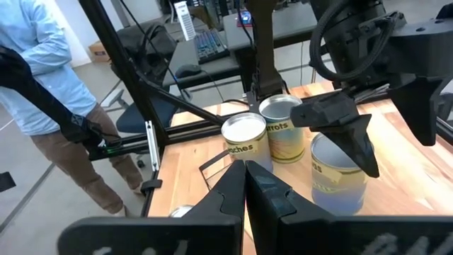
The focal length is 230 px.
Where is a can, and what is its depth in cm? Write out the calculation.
Location: (244, 133)
Edge pixels: (228, 147), (267, 140)
Size in pixels = sqrt((267 - 228)^2 + (147 - 140)^2) = 40 px
True size: about 6.1 cm
Distance from the camera = focal length * true size / size in pixels = 230 * 6.1 / 40 = 35.1 cm
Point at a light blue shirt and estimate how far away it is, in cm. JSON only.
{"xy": [32, 35], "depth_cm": 96.6}
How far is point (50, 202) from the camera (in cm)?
191.8
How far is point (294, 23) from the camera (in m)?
1.029
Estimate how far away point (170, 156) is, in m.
0.722
